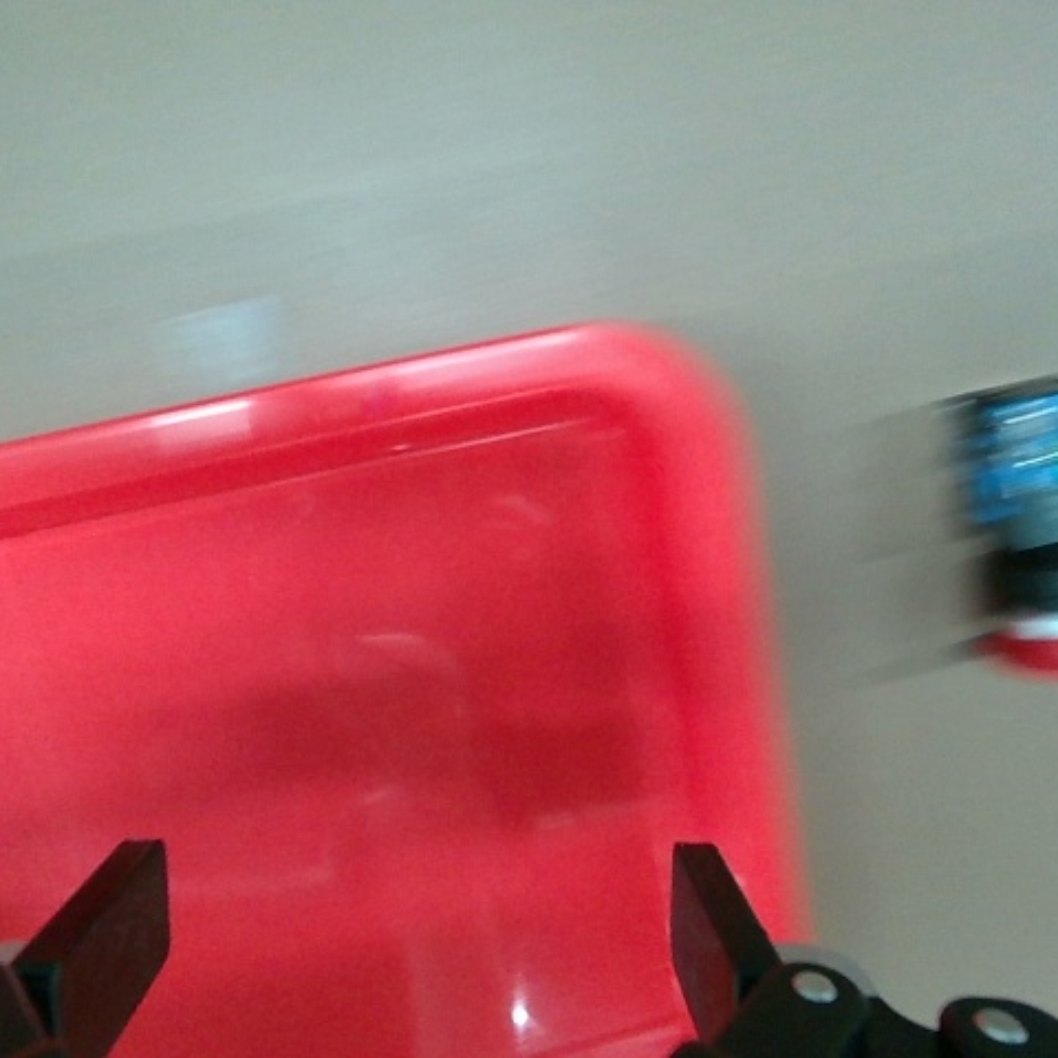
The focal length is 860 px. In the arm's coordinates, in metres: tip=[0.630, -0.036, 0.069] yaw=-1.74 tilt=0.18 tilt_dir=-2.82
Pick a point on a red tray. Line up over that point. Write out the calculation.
Red tray: pixel (393, 638)
Where the gripper would land: (416, 700)
Error right in the picture ≈ -0.006 m
Error up in the picture ≈ 0.018 m
Picture right, in the arm's axes = (cos(yaw), sin(yaw)) = (cos(-1.74), sin(-1.74)) = (-0.168, -0.986)
Picture up, in the arm's axes = (-sin(yaw), cos(yaw)) = (0.986, -0.168)
Move = error right × picture right + error up × picture up = -0.006 × (-0.168, -0.986) + 0.018 × (0.986, -0.168) = (0.019, 0.003) m
Goal = tip + move = (0.630, -0.036) + (0.019, 0.003) = (0.649, -0.033) m
Length of the move = √(0.019² + 0.003²) = 0.019 m
Lined up before the move (within 0.02 m)? 0.019 < 0.02, so yes
